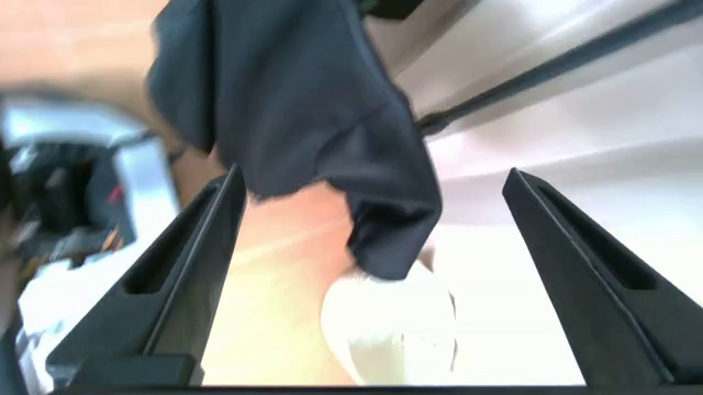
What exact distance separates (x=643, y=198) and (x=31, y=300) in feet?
3.948

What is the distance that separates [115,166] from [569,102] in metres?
0.958

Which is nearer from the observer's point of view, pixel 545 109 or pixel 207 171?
pixel 545 109

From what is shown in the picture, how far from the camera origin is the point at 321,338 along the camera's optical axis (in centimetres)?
126.3

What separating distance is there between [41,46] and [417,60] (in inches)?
42.11

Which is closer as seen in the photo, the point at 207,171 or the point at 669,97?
the point at 669,97

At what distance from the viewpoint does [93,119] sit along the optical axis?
0.836m

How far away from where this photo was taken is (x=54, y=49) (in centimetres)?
101.5

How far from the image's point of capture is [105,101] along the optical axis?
1.054 meters

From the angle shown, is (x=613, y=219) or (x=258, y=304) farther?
(x=258, y=304)

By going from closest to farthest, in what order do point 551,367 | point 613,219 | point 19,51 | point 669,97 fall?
point 669,97, point 613,219, point 551,367, point 19,51

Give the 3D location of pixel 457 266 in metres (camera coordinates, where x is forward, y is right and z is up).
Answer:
(0.985, 0.304, -0.188)

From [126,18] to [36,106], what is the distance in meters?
0.448

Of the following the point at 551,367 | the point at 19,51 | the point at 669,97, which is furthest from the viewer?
the point at 19,51

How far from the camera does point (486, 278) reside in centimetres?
88.2

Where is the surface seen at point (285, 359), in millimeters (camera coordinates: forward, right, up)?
(1211, -219, -554)

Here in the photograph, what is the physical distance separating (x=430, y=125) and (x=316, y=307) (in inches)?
35.85

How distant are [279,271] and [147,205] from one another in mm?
491

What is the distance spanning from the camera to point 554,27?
0.497 meters

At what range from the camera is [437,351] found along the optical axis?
112.8cm

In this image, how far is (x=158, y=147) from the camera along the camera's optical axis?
889mm

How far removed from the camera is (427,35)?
75.3cm

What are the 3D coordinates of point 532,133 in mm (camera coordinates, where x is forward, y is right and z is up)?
(618, 324, 115)
